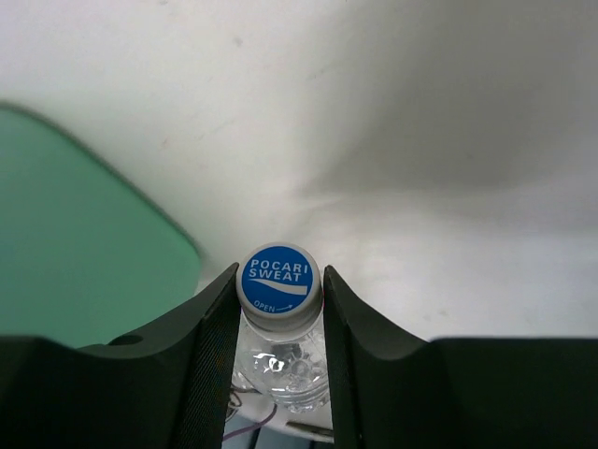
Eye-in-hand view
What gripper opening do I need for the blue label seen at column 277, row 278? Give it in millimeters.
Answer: My estimate is 25 mm.
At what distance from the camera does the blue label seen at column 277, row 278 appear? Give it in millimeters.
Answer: 127 mm.
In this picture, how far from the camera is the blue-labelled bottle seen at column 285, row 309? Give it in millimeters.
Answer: It's 121 mm away.
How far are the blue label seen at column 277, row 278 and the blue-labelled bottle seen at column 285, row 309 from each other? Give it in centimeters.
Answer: It's about 1.2 cm.
